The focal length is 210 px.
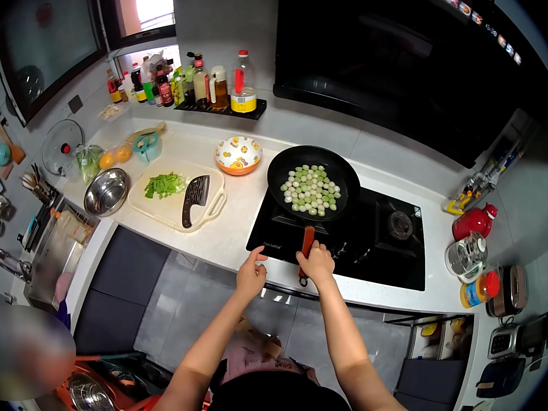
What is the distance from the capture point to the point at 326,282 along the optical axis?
43.1cm

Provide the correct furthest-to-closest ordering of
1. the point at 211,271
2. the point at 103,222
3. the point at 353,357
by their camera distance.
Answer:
the point at 211,271 → the point at 103,222 → the point at 353,357

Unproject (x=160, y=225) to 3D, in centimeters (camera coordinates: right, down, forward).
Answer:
(-45.2, 7.8, 75.3)

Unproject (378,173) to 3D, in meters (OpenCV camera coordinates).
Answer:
(0.520, -0.157, 0.947)

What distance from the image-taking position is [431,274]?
0.718 metres

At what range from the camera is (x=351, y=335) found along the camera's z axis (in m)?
0.355

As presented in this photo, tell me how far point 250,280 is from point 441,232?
1.032 meters

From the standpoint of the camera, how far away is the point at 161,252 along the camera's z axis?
4.320ft

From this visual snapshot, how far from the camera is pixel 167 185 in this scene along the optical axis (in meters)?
0.802

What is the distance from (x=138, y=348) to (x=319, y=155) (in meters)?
1.729

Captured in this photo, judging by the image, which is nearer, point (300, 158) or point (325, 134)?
point (300, 158)

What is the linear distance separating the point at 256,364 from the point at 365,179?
2.849 feet

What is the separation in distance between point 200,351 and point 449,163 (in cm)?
126.4

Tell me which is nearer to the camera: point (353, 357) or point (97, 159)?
point (353, 357)

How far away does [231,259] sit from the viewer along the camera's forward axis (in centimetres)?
71.7

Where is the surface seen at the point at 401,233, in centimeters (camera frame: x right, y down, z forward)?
(53.4, 11.7, 76.4)

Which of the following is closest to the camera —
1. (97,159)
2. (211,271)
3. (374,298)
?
(374,298)

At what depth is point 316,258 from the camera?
479 mm

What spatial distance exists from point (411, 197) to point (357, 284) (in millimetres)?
573

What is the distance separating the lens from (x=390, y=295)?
66.3 centimetres

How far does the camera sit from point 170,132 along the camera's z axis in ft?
3.401

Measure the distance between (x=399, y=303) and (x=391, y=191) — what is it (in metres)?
0.538

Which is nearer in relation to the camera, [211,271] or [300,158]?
[300,158]
